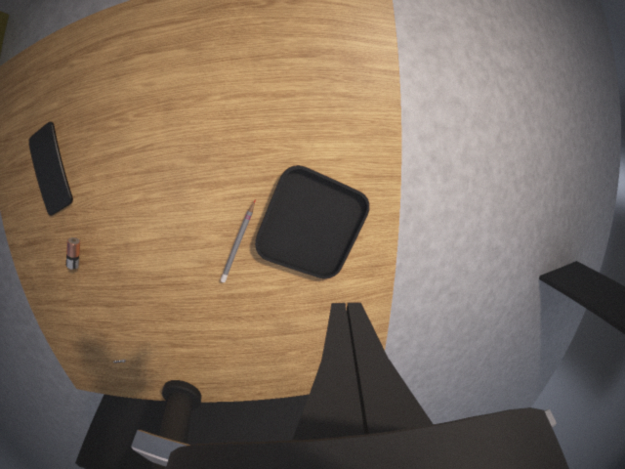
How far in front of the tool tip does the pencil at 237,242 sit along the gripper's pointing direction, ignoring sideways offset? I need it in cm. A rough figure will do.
Something like 27cm.

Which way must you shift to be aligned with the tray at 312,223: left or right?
That's left.

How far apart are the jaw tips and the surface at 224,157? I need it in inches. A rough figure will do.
Close to 13in.

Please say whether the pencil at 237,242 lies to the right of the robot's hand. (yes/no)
No

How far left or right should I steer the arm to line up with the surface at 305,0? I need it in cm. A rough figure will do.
3cm left, more or less.

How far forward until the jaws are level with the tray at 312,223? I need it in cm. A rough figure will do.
30cm.

